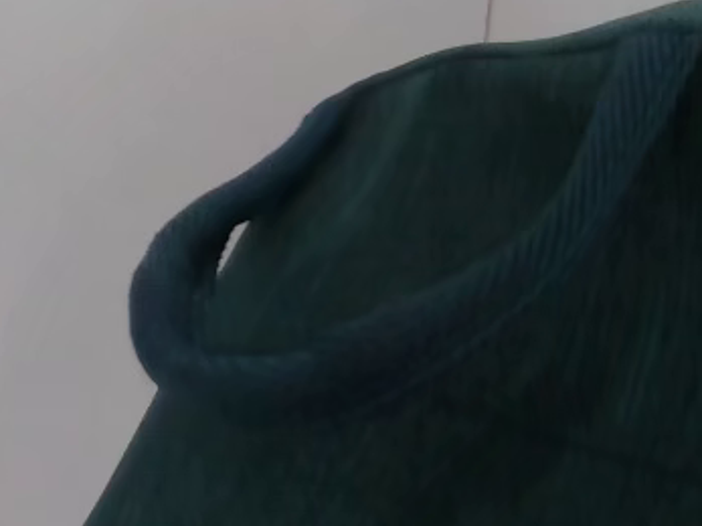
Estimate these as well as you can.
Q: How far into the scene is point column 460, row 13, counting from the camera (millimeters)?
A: From where the picture was taken, point column 460, row 13 is about 656mm away.
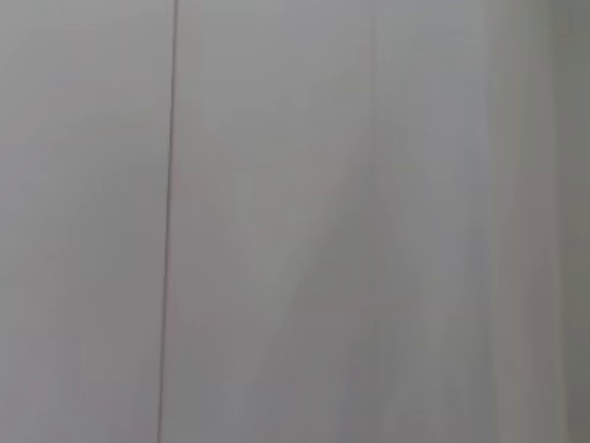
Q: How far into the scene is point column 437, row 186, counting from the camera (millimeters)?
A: From where the picture was taken, point column 437, row 186 is about 1157mm away.
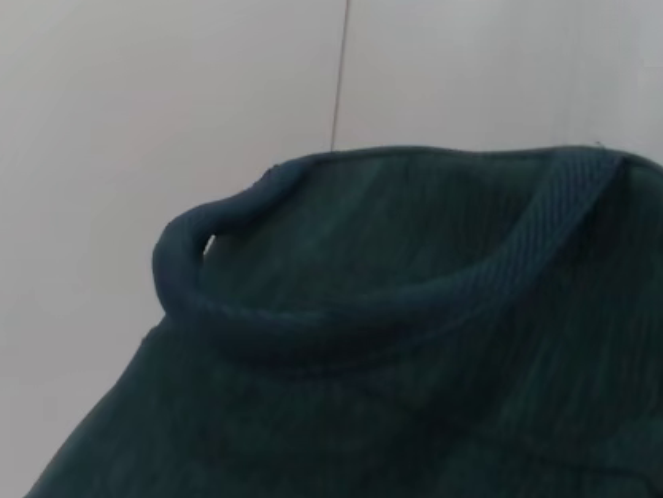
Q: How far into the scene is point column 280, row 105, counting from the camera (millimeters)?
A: From where the picture was taken, point column 280, row 105 is about 619mm away.
